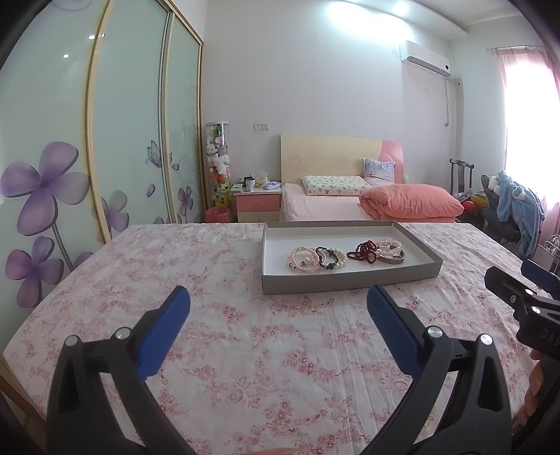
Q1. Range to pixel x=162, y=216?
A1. That's 1458 millimeters.

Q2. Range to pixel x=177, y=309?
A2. That's 91 millimeters.

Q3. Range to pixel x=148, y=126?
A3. That's 1147 millimeters.

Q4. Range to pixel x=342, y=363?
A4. That's 196 millimeters.

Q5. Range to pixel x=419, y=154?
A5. That's 2307 millimeters.

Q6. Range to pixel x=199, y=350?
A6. That's 210 millimeters.

